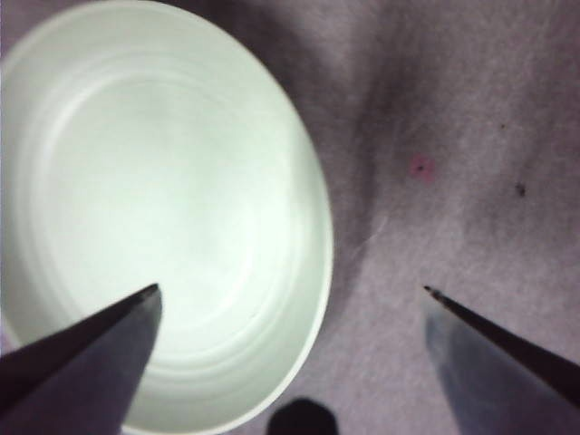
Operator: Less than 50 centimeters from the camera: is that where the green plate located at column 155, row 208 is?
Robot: Yes.
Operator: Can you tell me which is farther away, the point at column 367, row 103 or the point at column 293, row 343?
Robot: The point at column 293, row 343.
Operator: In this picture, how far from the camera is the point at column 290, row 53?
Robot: About 17.6 centimeters.
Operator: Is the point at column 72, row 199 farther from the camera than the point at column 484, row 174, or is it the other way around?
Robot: The point at column 72, row 199.
